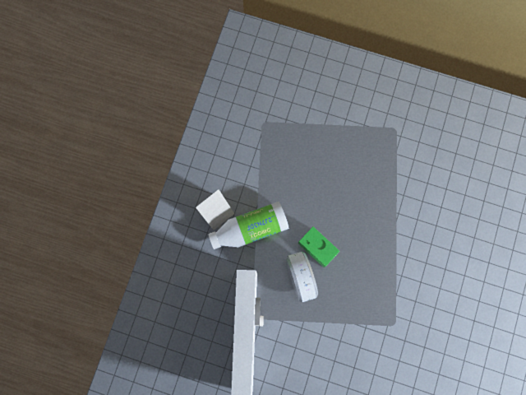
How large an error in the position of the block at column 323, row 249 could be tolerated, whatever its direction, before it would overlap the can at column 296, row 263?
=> approx. 0.01 metres
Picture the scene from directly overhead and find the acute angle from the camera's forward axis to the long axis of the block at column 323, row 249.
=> approx. 45°
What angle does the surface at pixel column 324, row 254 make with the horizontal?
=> approx. 0°
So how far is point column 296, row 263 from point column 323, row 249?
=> approx. 0.07 metres
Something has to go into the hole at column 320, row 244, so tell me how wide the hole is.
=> approx. 0.02 metres
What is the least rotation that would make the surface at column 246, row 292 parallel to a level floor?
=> approx. 0°
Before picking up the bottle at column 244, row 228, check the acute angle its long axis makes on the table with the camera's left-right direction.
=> approx. 20°
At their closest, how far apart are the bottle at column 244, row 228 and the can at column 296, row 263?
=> approx. 0.05 metres
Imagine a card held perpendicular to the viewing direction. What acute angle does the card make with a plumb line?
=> approx. 79°
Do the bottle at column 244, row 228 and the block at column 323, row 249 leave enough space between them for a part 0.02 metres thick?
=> yep
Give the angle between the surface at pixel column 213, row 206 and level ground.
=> approx. 69°
